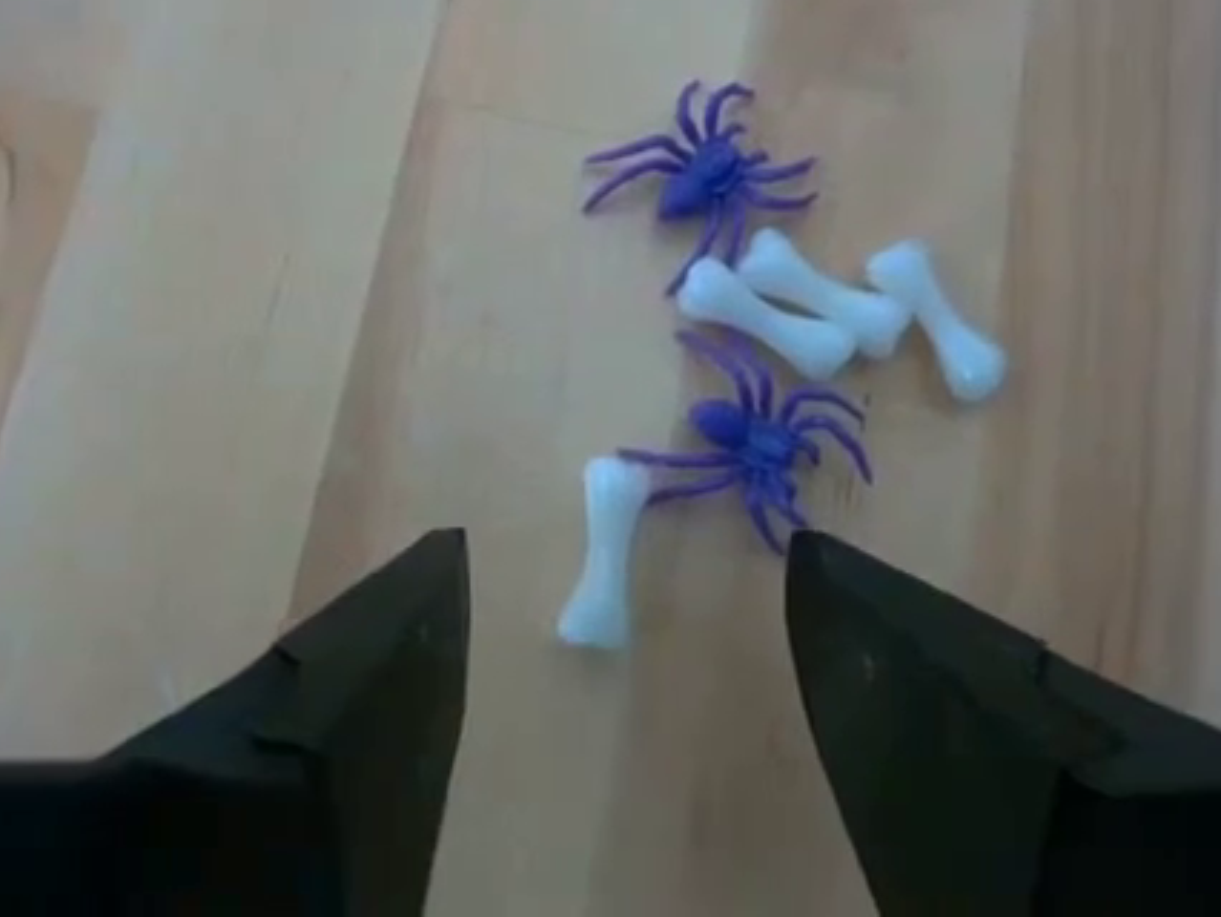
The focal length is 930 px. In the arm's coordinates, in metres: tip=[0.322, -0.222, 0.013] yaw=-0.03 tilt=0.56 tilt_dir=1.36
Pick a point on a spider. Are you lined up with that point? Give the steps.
Spider: at (758, 434)
Spot straight below the gripper: (610, 574)
Offset right in the image ≈ 0.020 m
Offset up in the image ≈ 0.019 m
Image right, in the arm's axes = (cos(yaw), sin(yaw)) = (cos(-0.03), sin(-0.03)) = (1.000, -0.030)
Image up, in the arm's axes = (-sin(yaw), cos(yaw)) = (0.030, 1.000)
Move = offset right × image right + offset up × image up = 0.020 × (1.000, -0.030) + 0.019 × (0.030, 1.000) = (0.021, 0.018) m
Goal = tip + move = (0.322, -0.222) + (0.021, 0.018) = (0.343, -0.204) m
Length of the move = √(0.021² + 0.018²) = 0.028 m
Lined up (within 0.02 m)? 0.028 ≥ 0.02, so no
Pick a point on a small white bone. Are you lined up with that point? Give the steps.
Small white bone: at (975, 362)
Spot straight below the gripper: (610, 574)
Offset right in the image ≈ 0.051 m
Offset up in the image ≈ 0.029 m
Image right, in the arm's axes = (cos(yaw), sin(yaw)) = (cos(-0.03), sin(-0.03)) = (1.000, -0.030)
Image up, in the arm's axes = (-sin(yaw), cos(yaw)) = (0.030, 1.000)
Move = offset right × image right + offset up × image up = 0.051 × (1.000, -0.030) + 0.029 × (0.030, 1.000) = (0.052, 0.027) m
Goal = tip + move = (0.322, -0.222) + (0.052, 0.027) = (0.374, -0.195) m
Length of the move = √(0.052² + 0.027²) = 0.059 m
Lined up (within 0.02 m)? 0.059 ≥ 0.02, so no
